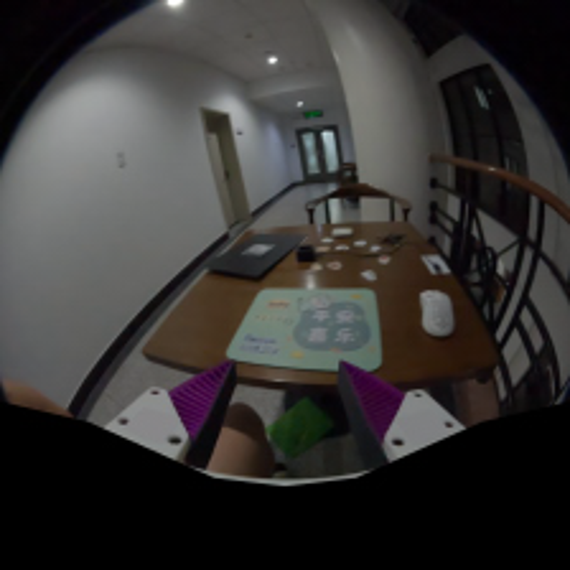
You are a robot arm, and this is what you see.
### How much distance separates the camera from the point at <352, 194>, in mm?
about 1428 mm

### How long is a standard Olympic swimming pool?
50 metres

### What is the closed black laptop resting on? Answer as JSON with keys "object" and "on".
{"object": "laptop", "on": "table"}

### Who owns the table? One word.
Unknown

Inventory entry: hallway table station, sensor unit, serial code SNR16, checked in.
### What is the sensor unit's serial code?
The sensor unit's serial code is SNR16.

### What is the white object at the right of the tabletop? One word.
Mouse

